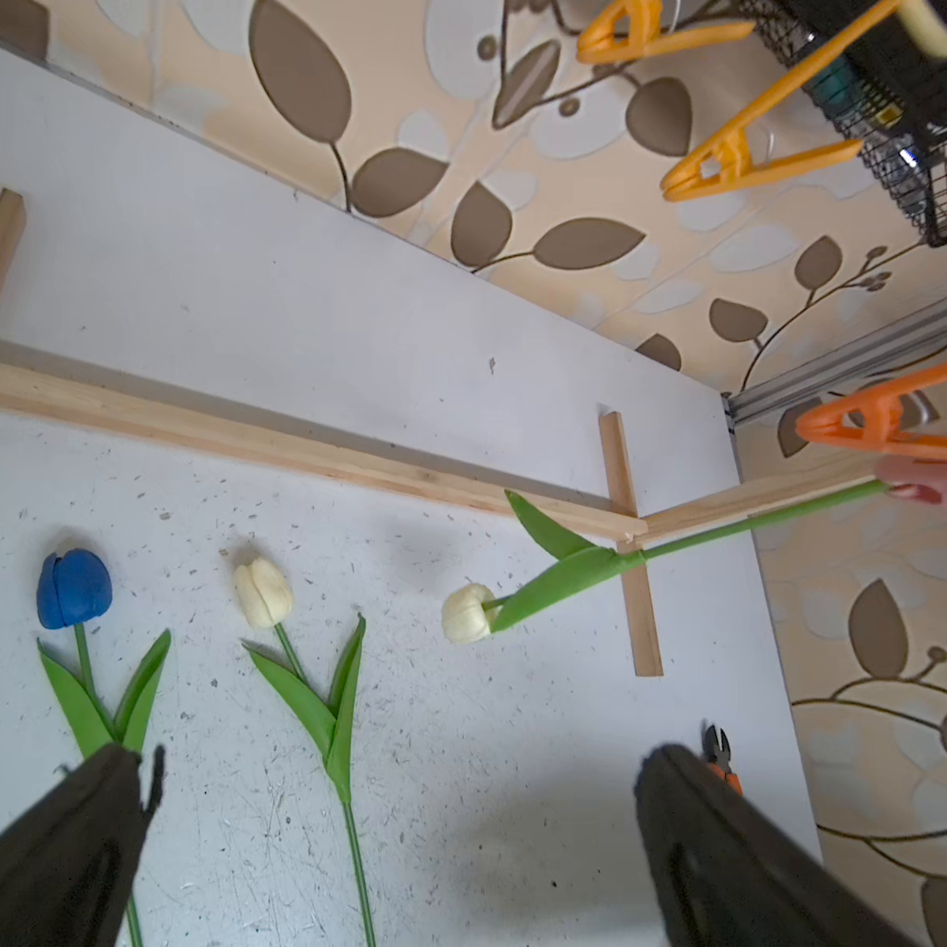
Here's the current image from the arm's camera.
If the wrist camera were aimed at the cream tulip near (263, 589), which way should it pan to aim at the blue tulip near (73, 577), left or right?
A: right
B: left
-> B
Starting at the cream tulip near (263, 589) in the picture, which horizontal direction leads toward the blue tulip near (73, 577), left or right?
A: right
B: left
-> B
